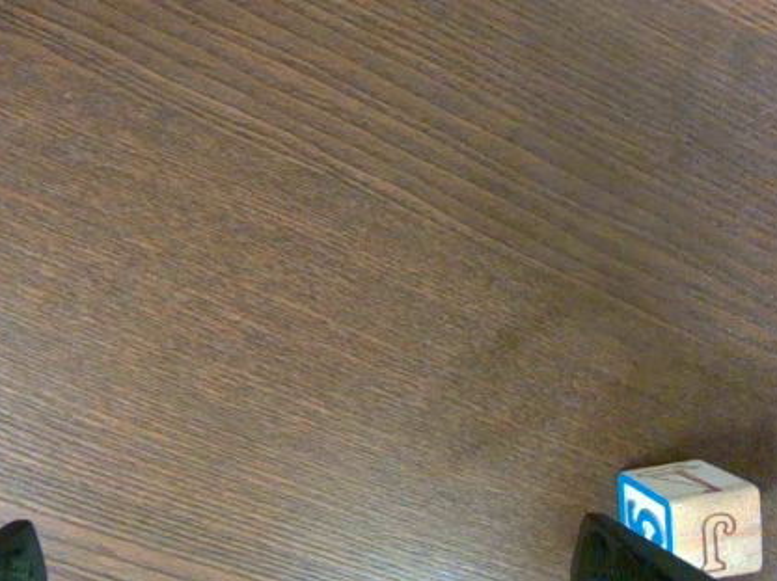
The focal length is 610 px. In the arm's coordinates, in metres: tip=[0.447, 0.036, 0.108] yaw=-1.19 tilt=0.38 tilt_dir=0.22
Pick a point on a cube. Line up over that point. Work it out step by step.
Cube: at (686, 503)
Where the gripper would land: (287, 406)
Offset right in the picture ≈ 0.126 m
Offset up in the picture ≈ -0.027 m
Picture right, in the arm's axes = (cos(yaw), sin(yaw)) = (cos(-1.19), sin(-1.19)) = (0.372, -0.928)
Picture up, in the arm's axes = (-sin(yaw), cos(yaw)) = (0.928, 0.372)
Move = offset right × picture right + offset up × picture up = 0.126 × (0.372, -0.928) + (-0.027) × (0.928, 0.372) = (0.022, -0.127) m
New position = tip + move = (0.447, 0.036) + (0.022, -0.127) = (0.469, -0.091) m
Distance to move = √(0.022² + (-0.127)²) = 0.129 m
Lined up already (within 0.02 m)? 0.129 ≥ 0.02, so no
